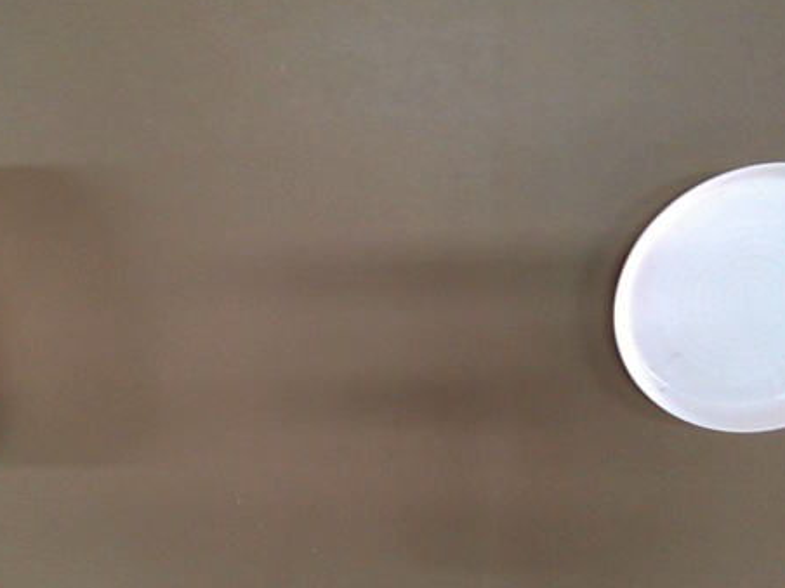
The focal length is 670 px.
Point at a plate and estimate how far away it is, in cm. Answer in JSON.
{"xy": [756, 288], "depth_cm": 46.1}
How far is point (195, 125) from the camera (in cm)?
49.3
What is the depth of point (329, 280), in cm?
51.2
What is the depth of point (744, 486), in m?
0.507
